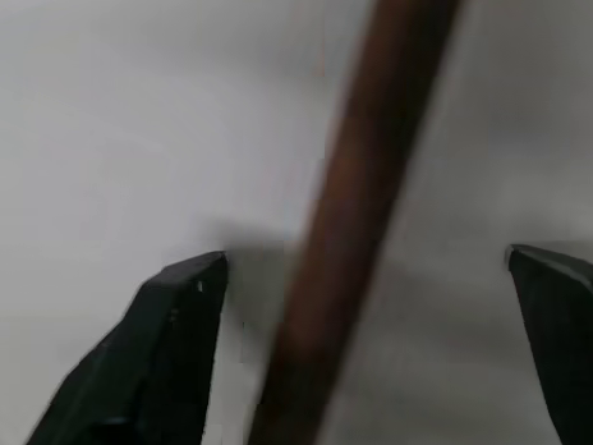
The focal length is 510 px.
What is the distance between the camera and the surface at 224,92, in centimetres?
around 10.1 cm
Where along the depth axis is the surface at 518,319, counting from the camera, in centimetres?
around 9.8 cm
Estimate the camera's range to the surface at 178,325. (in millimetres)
around 74 mm
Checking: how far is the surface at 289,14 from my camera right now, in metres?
around 0.096 m
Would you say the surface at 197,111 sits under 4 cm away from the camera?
no
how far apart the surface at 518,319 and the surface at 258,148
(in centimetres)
around 6.1 cm
